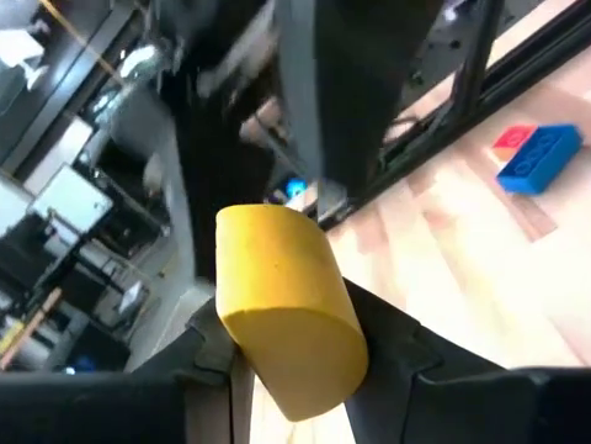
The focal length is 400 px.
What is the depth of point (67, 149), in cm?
423.4
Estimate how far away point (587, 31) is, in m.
0.421
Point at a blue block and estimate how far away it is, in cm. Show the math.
Location: (532, 170)
Edges: (513, 191), (570, 125)
Apparent span = √((570 − 513)² + (191 − 125)²) = 87 px
Physical span ≈ 7.1 cm
Distance from the camera = focal length × physical span ÷ apparent span = 400 × 7.1 ÷ 87 = 32.6 cm
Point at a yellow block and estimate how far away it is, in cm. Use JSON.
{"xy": [286, 310], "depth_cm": 7.0}
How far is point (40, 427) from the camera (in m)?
0.037
